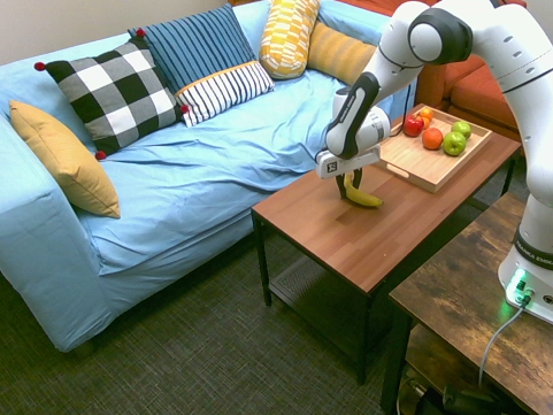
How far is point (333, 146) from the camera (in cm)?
111.9
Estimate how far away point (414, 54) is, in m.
0.944
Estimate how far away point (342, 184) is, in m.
1.341
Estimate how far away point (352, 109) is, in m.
1.050
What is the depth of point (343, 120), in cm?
107.9
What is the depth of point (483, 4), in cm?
83.8
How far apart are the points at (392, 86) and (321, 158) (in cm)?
35.0
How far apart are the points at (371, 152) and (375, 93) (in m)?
0.355
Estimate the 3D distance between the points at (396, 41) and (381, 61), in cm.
6.1
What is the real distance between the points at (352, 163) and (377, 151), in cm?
8.4
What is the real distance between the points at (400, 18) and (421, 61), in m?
0.101
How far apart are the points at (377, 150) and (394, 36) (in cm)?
44.8
